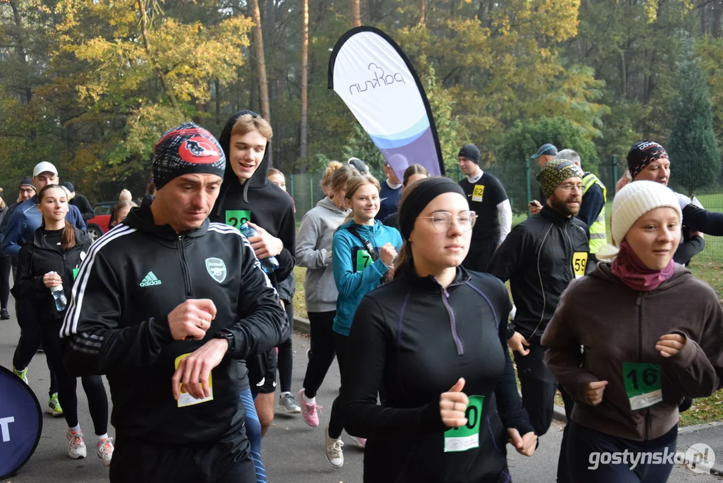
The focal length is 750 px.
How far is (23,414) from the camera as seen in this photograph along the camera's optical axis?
5.29m

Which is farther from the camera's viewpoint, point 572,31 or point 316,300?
point 572,31

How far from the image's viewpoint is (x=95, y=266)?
276 centimetres

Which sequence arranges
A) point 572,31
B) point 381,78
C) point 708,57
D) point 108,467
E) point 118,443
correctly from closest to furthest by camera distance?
point 118,443
point 108,467
point 381,78
point 572,31
point 708,57

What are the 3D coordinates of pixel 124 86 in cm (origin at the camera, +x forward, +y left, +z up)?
(2747, 873, 568)

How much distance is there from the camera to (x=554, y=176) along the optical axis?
196 inches

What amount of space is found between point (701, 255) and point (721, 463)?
11939mm

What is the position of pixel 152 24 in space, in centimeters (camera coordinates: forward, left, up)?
(2875, 805, 835)

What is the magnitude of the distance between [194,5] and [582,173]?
3860cm

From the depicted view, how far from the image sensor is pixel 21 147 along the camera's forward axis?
3638cm

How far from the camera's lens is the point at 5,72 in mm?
38875

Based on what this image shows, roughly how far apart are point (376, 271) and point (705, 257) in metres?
12.9

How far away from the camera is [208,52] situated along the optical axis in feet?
93.2

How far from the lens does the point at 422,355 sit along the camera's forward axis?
2.62 meters

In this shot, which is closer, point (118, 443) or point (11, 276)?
point (118, 443)

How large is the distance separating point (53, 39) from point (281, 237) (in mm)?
35637

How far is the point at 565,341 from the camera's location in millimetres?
3410

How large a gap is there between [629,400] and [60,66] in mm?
36168

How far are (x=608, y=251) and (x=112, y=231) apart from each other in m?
2.16

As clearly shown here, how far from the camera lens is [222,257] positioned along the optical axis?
9.85ft

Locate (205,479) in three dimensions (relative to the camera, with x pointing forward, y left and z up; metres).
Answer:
(2.90, 0.61, -0.92)

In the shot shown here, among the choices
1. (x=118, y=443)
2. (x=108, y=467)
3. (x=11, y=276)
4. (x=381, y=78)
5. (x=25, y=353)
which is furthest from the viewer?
(x=11, y=276)
